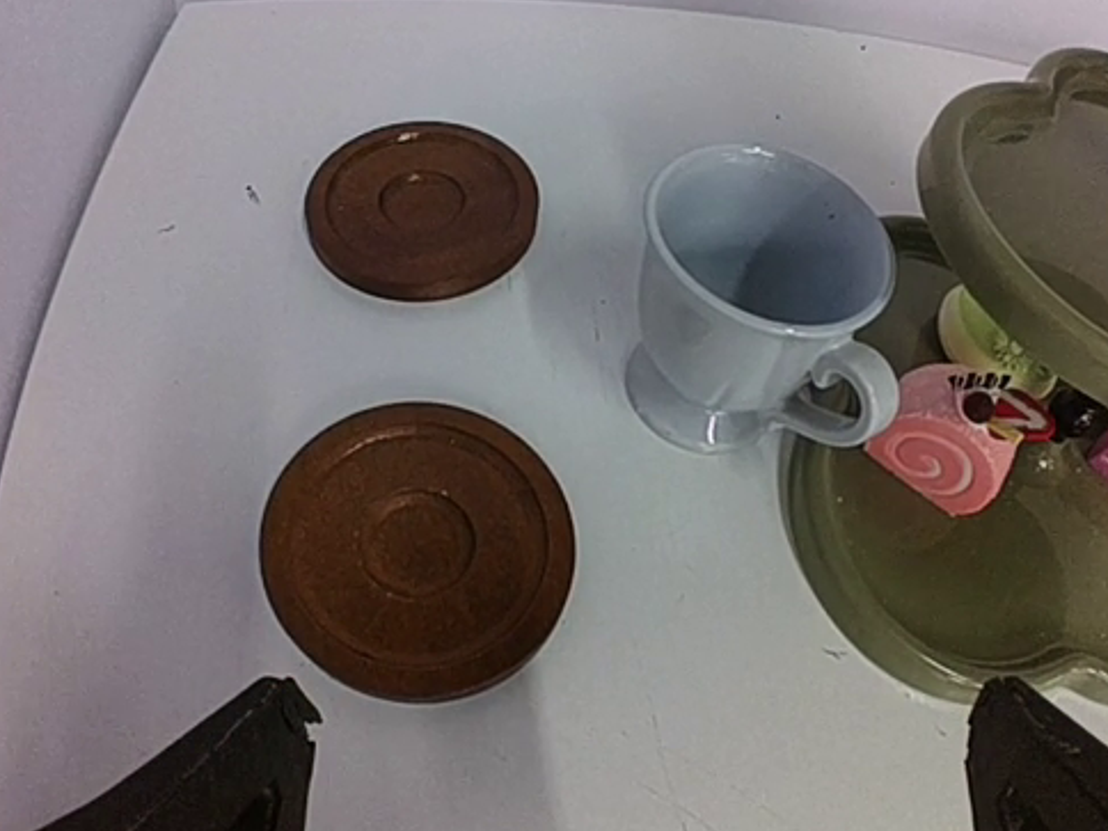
(1) What distance separates the cup from the camera? [centimetres] Round it. Format: JSON
Solution: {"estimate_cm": 30}
(2) how wide the cup is? [centimetres] Round it. Format: JSON
Solution: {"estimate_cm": 8}
